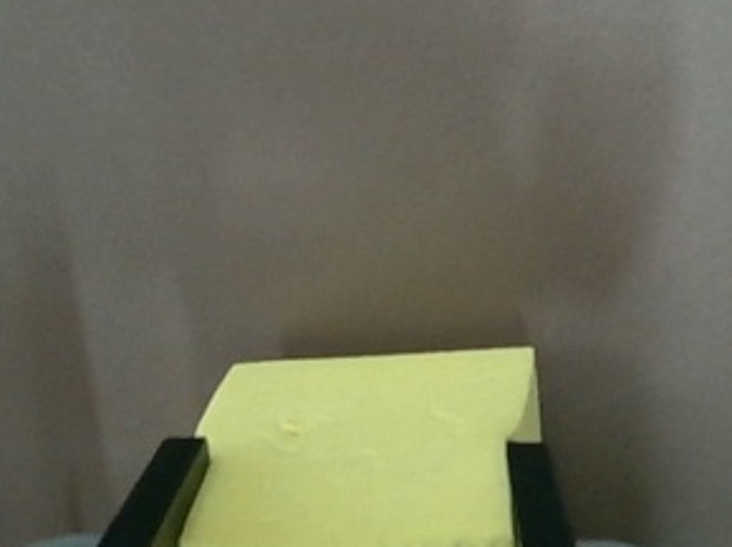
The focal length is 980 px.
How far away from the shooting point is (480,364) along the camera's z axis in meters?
0.18

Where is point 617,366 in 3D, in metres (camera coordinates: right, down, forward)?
(0.049, 0.018, 0.193)

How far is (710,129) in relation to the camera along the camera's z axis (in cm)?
17.5

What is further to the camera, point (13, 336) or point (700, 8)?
point (13, 336)

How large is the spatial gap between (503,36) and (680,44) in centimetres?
3.2

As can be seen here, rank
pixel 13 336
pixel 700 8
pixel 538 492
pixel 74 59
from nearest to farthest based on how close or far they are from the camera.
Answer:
pixel 538 492
pixel 700 8
pixel 74 59
pixel 13 336

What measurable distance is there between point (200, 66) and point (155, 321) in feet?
0.18

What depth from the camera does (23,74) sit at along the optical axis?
0.19m

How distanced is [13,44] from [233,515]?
104 millimetres

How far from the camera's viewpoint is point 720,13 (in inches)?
6.63

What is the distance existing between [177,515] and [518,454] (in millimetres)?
52

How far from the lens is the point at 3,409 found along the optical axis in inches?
8.55

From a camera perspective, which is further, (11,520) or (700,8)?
(11,520)

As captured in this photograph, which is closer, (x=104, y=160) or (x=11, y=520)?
(x=104, y=160)

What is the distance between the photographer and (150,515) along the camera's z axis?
5.55 inches

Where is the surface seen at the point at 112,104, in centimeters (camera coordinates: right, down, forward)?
(-4.9, -3.3, 19.1)

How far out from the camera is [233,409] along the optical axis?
0.17 metres

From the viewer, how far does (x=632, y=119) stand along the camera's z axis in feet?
0.58

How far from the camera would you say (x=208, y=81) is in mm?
187

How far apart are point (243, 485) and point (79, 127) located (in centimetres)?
8.3

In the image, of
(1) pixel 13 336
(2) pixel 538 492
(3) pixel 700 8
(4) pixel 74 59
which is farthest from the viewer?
(1) pixel 13 336

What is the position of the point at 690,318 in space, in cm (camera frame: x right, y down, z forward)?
(6.3, 0.9, 18.8)

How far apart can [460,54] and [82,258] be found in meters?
0.09
